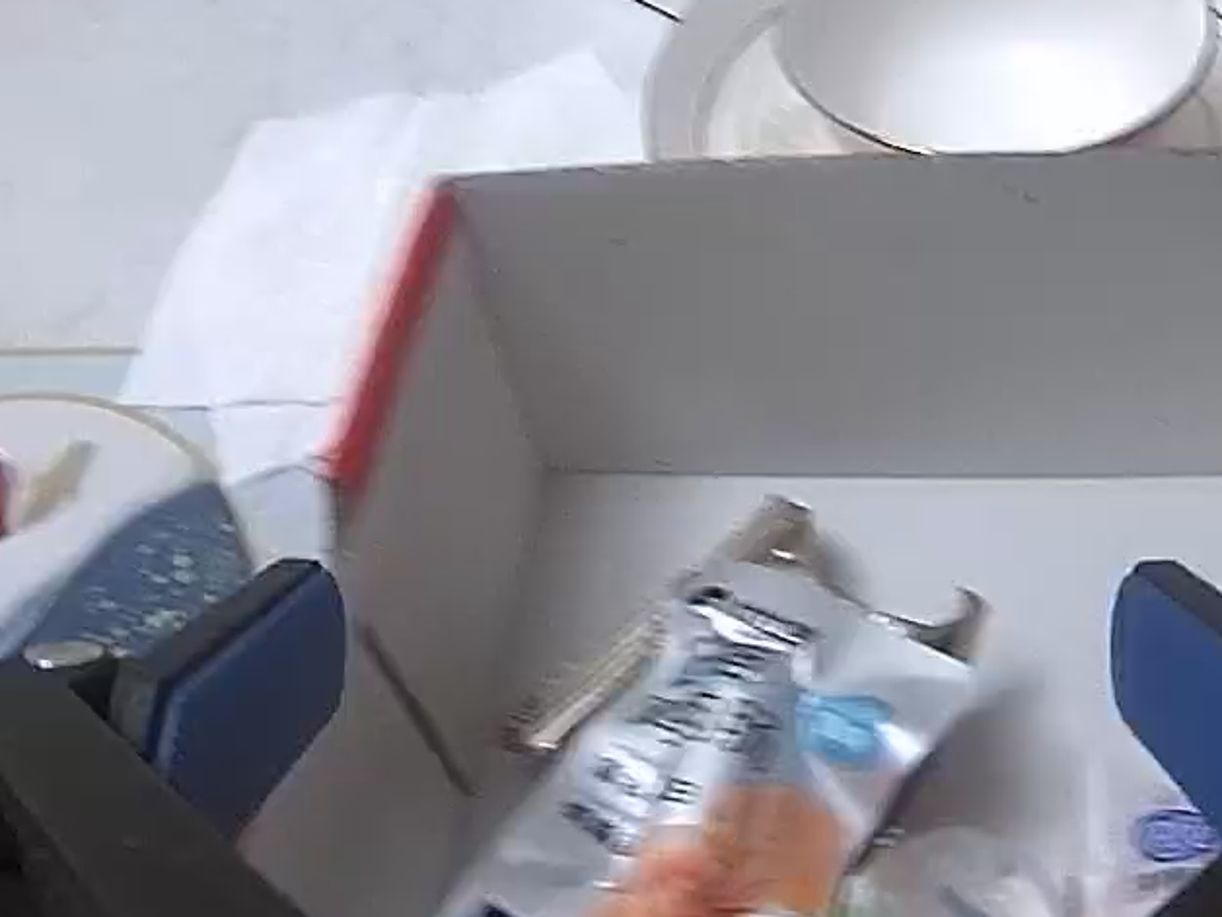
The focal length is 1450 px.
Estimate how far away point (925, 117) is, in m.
0.408
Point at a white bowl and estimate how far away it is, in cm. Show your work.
Location: (954, 16)
Opposite edges: (779, 22), (1215, 22)
Size in the image = 1215 - 779 = 436 px
Physical size ≈ 11.8 cm
Depth = focal length × physical size / size in the image = 1450 × 11.8 / 436 = 39.2 cm
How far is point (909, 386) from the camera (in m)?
0.358
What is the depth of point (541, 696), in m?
0.344
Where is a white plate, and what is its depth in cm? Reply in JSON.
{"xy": [717, 86], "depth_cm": 45.3}
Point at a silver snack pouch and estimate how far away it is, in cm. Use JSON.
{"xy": [693, 834], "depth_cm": 25.8}
